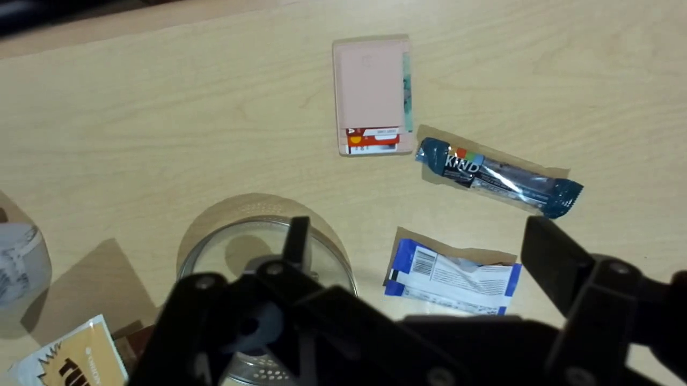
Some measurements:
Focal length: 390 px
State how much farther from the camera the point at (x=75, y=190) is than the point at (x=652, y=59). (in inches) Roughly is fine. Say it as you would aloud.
Three inches

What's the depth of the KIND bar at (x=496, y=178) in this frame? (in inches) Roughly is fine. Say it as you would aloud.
Sixteen inches

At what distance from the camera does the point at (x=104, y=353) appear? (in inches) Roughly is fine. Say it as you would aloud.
Fifteen inches

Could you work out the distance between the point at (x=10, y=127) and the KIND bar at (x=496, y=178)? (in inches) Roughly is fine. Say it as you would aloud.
Twenty-one inches

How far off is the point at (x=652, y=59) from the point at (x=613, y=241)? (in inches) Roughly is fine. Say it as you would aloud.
Seven inches

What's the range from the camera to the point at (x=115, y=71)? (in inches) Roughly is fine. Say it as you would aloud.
Seventeen inches

